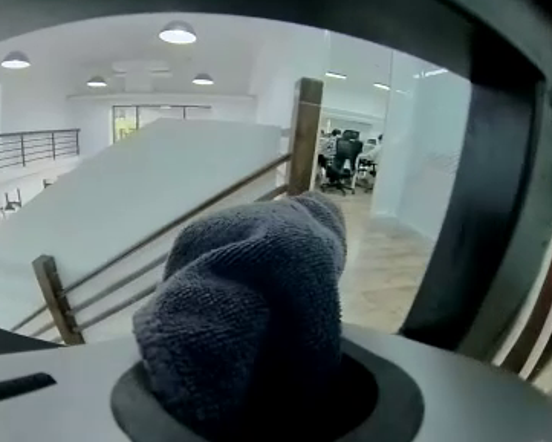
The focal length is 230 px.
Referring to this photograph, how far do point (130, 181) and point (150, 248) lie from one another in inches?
19.13

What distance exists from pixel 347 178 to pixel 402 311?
9.604 feet

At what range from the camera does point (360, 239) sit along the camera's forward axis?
2208 millimetres

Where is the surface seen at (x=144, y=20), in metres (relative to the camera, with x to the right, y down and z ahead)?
(-2.499, -3.742, 3.117)

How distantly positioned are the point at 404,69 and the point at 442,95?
581 millimetres

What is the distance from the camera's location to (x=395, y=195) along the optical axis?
279.6cm

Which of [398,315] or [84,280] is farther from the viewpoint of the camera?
[84,280]

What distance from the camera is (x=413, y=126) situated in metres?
2.512

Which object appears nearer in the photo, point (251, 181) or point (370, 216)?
point (251, 181)

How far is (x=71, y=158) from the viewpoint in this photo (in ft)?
18.075

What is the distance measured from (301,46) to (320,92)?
1367mm

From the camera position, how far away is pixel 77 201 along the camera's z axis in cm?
136.1

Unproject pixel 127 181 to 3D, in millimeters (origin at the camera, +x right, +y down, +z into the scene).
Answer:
(-991, -256, 1377)

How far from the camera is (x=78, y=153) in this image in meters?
5.878

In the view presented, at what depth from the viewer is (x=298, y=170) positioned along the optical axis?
1.385m

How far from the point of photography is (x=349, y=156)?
3557 mm

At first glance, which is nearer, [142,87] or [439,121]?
[439,121]
